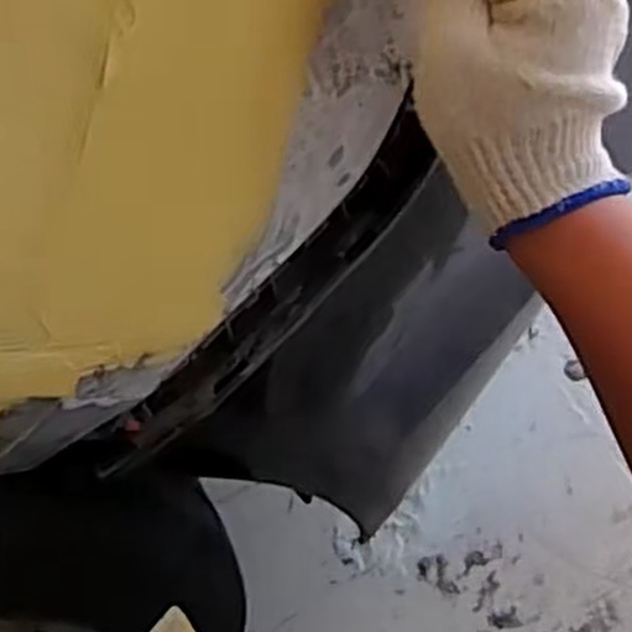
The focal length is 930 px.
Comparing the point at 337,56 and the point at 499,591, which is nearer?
the point at 337,56

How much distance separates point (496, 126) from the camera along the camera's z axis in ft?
1.209

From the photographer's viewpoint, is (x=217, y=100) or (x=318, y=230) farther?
(x=318, y=230)

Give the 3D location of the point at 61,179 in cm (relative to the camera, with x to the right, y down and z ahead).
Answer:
(-10.0, -5.3, 38.3)

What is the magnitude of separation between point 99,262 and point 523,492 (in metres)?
0.771

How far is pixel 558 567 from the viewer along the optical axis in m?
1.004

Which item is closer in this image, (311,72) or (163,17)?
(163,17)

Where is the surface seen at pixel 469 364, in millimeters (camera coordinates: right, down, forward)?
(115, 36, 682)

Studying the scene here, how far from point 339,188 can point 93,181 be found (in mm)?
144

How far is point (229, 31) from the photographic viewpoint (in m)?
0.401

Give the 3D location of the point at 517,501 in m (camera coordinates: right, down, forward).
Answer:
(0.238, 0.219, 1.059)

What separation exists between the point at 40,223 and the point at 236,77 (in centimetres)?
10.5

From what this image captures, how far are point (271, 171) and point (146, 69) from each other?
0.287 feet

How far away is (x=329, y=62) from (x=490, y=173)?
10.9 cm

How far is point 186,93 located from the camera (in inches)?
15.86

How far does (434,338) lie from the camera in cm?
61.6

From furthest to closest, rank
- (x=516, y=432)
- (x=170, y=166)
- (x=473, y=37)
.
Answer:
(x=516, y=432) > (x=170, y=166) > (x=473, y=37)

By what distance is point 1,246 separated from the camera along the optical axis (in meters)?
0.377

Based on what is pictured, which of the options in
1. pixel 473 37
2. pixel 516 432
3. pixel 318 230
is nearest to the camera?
pixel 473 37

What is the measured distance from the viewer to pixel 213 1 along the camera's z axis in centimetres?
38.9

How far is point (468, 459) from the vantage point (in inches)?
43.45

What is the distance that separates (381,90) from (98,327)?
0.605 feet

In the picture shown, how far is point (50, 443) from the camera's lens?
438 millimetres
